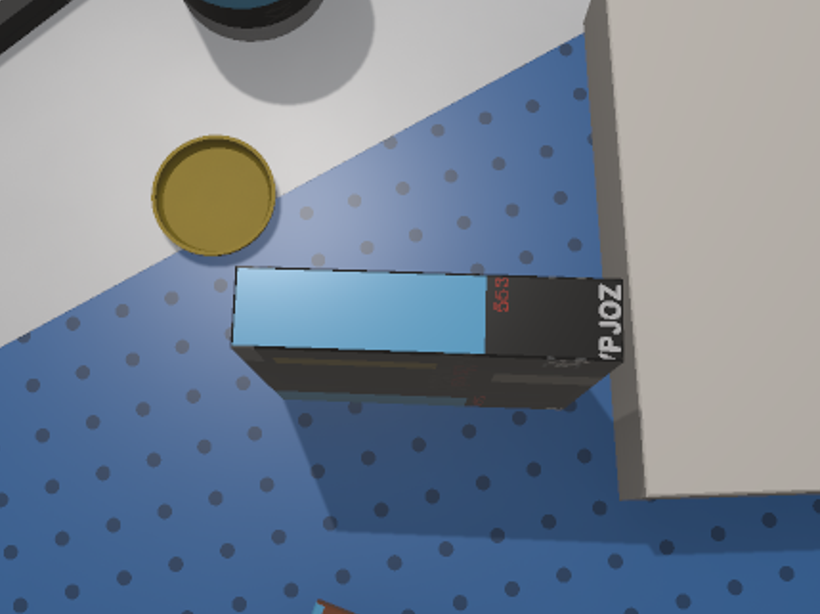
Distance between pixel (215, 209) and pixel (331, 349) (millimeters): 178 millimetres
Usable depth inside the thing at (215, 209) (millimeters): 7 millimetres
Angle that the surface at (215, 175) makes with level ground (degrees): 0°
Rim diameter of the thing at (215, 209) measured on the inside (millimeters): 49 millimetres
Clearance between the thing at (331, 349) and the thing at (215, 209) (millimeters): 41 millimetres
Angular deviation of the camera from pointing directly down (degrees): 10°
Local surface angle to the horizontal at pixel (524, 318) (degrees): 0°
